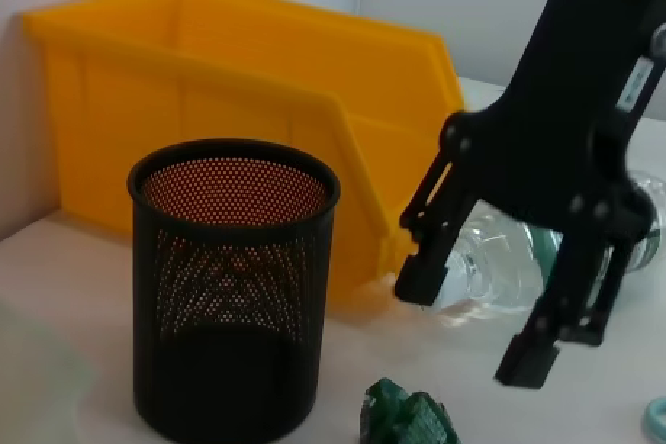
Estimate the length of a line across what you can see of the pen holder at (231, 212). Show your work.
Actual span ≈ 7.5 cm
Edges: (134, 294), (325, 294)
Apparent span = 325 - 134 = 191 px
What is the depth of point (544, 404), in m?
0.412
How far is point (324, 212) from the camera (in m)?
0.335
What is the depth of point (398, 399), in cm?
34.7
